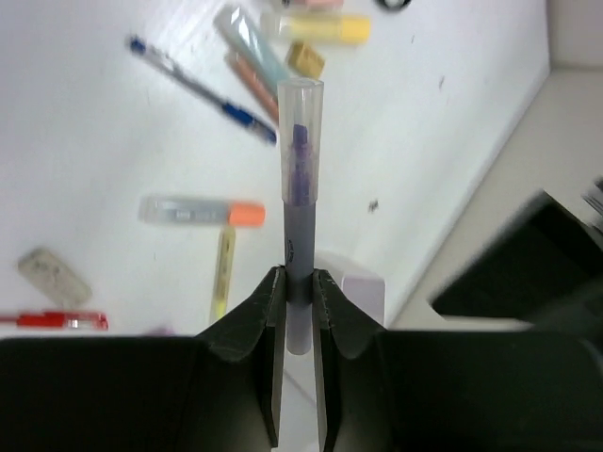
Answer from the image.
The distance of the orange-capped marker at (203, 212) from the yellow highlighter at (325, 28) is about 8 inches.
The distance from point (177, 213) to the grey-lilac pen at (301, 188) is 9 inches.
Relative to the camera, the yellow highlighter at (325, 28) sits at a depth of 13 inches.
The camera's distance to the grey-lilac pen at (301, 188) comes out to 5 inches.
Between point (75, 259) and the yellow pen at (223, 273), the distance is 5 inches.
Seen from the camera, the yellow pen at (223, 273) lies at a depth of 15 inches.
